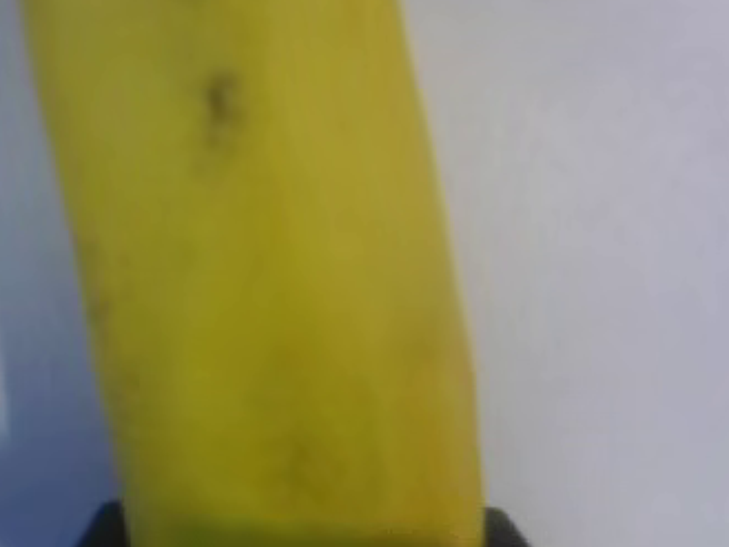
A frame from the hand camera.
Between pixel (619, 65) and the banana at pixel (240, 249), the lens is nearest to the banana at pixel (240, 249).
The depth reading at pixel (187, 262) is 3 inches.
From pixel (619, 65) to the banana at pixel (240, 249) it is 2 inches.
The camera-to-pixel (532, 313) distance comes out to 5 inches.
